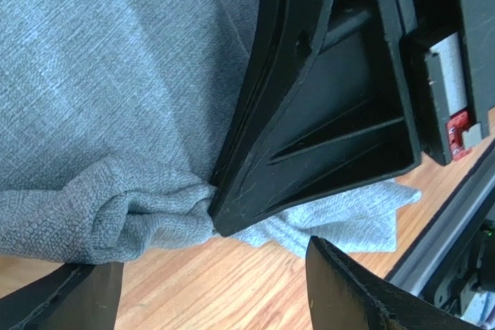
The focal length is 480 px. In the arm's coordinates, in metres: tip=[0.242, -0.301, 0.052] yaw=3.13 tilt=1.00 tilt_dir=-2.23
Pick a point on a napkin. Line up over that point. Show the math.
Napkin: at (59, 86)
Where the gripper would land: (161, 234)
Error right in the image ~ -0.032 m
Error up in the image ~ 0.051 m
Image right, in the arm's axes = (cos(yaw), sin(yaw)) = (cos(3.13), sin(3.13)) = (-1.000, 0.012)
Image up, in the arm's axes = (-sin(yaw), cos(yaw)) = (-0.012, -1.000)
Move = error right * image right + error up * image up = -0.032 * (-1.000, 0.012) + 0.051 * (-0.012, -1.000) = (0.031, -0.051) m
Target = tip + move = (0.242, -0.301) + (0.031, -0.051) = (0.273, -0.352) m
Length of the move = sqrt(0.031**2 + (-0.051)**2) = 0.060 m
Lined up to begin with (within 0.02 m)? 0.060 >= 0.02, so no
